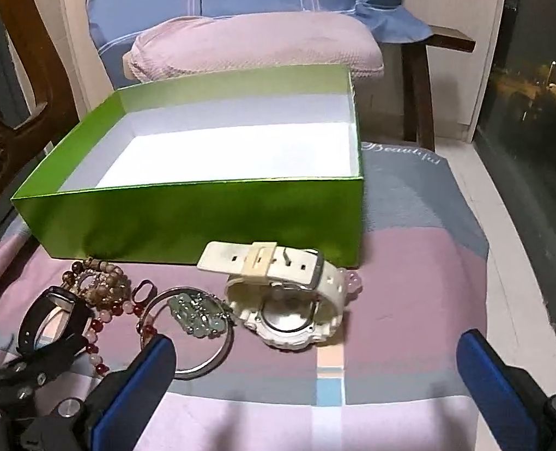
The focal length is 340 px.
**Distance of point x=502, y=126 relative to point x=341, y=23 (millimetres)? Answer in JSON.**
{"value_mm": 749}

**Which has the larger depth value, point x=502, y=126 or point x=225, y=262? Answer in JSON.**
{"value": "point x=502, y=126"}

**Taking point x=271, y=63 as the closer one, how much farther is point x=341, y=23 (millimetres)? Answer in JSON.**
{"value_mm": 152}

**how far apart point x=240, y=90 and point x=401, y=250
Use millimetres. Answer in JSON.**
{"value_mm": 238}

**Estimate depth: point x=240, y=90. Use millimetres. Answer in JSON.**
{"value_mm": 340}

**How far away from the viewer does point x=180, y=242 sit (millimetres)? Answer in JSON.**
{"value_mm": 217}

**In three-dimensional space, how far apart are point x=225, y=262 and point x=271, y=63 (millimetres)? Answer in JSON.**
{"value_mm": 270}

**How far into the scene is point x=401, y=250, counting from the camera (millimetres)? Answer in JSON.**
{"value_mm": 219}

